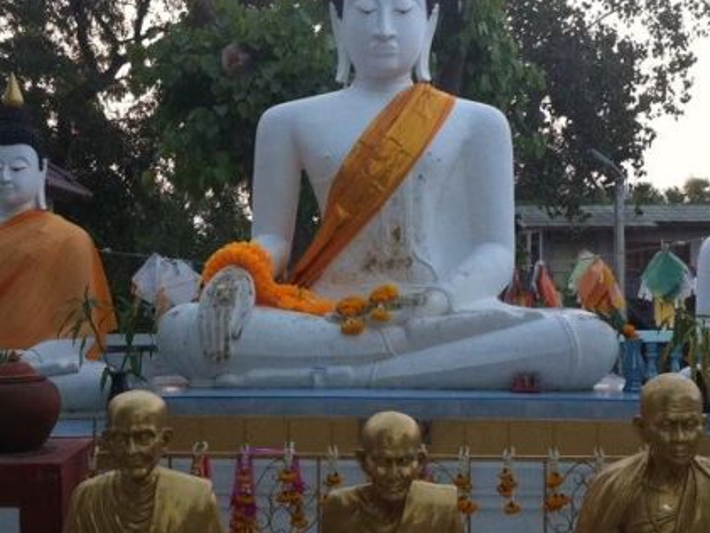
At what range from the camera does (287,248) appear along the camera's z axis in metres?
8.70

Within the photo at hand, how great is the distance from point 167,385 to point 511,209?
254 centimetres

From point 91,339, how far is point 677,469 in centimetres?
514

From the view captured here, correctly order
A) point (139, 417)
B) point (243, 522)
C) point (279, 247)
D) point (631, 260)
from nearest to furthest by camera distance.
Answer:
point (139, 417) → point (243, 522) → point (279, 247) → point (631, 260)

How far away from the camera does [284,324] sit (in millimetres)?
7705

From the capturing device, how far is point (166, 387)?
786 centimetres

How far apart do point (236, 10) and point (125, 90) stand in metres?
6.06

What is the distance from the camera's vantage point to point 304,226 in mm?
14058

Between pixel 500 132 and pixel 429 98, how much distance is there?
52 centimetres

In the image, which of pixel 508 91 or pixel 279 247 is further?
pixel 508 91

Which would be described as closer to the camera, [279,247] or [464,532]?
[464,532]

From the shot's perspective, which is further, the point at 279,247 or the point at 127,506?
the point at 279,247

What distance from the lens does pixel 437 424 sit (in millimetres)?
6788

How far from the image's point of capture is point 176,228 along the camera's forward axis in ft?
62.0

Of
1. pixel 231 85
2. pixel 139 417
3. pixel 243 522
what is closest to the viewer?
pixel 139 417

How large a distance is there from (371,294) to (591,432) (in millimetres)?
1885

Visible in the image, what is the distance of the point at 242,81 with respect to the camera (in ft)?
39.8

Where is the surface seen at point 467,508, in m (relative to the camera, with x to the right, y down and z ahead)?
(0.46, 0.98, 5.08)

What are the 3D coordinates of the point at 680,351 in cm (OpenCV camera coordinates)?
(203, 53, 782)

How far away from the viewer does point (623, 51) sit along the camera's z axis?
656 inches

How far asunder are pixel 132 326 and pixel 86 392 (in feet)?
1.60

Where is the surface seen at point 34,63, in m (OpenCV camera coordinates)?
(-4.30, -2.73, 17.02)

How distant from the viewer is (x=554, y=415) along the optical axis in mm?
6994
